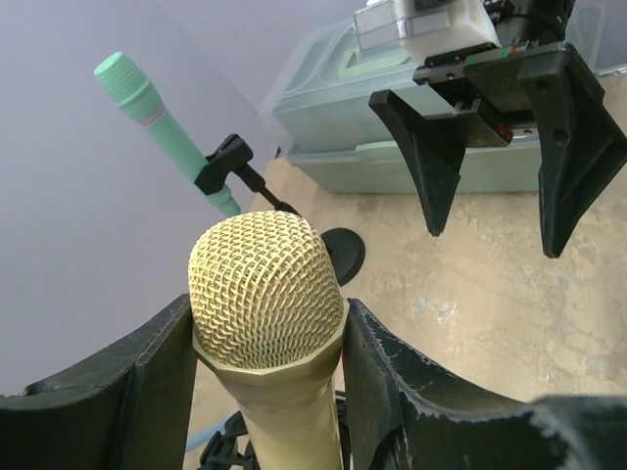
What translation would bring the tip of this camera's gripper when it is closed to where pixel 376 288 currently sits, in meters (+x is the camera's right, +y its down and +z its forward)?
(0.104, 0.052, 0.465)

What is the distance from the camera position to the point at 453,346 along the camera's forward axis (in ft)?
1.661

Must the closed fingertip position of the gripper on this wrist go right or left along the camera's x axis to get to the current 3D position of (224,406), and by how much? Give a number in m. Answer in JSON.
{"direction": "left", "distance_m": 0.124}

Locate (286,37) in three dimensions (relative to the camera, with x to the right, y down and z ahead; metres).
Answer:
(-0.049, -0.352, 0.751)

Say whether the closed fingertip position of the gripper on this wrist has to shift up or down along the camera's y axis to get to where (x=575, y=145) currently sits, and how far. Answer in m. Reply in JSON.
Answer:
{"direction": "up", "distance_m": 0.077}

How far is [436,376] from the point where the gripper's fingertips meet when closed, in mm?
76

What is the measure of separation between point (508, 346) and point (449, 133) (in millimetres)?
269

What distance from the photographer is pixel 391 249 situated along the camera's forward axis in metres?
0.636

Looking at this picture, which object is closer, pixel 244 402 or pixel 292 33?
pixel 244 402

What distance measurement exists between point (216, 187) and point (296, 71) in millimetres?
252

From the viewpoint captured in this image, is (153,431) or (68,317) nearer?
(153,431)

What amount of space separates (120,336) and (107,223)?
0.605 feet

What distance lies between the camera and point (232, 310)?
0.112 meters

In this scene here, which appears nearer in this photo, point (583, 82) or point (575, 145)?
point (583, 82)

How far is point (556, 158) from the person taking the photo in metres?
0.243

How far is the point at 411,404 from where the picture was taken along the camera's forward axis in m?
0.065

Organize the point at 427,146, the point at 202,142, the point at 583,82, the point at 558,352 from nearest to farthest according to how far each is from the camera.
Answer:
the point at 583,82 < the point at 427,146 < the point at 558,352 < the point at 202,142

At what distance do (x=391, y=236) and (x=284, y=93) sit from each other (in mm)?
268

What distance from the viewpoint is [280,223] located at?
0.125 meters

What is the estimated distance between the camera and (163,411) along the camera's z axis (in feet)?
0.320

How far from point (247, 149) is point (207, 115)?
0.384 m

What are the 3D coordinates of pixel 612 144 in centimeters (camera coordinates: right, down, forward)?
(17.6, -5.3, 25.5)

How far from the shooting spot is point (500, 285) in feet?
1.691

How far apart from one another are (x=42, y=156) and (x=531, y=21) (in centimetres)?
61.9

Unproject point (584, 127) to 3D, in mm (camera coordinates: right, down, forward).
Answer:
(155, -62, 248)

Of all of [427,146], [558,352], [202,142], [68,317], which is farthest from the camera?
[202,142]

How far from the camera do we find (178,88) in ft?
2.579
